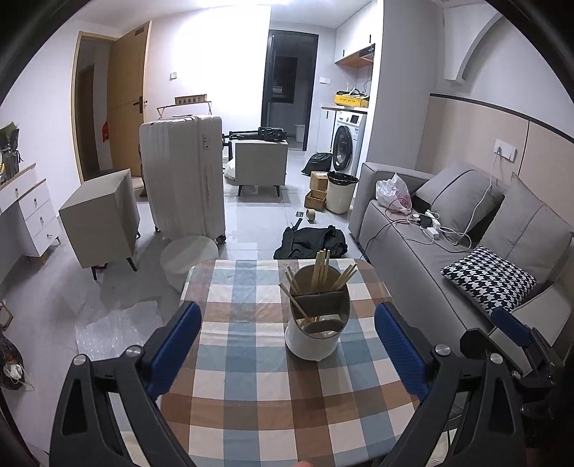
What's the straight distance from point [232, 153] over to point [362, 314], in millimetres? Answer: 2252 mm
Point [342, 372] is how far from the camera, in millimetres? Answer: 401 mm
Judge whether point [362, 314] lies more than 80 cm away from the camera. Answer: no
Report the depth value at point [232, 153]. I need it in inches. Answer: 89.3 in
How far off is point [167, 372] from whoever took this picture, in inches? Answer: 2.9 in
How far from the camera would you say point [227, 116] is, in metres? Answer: 2.398 m
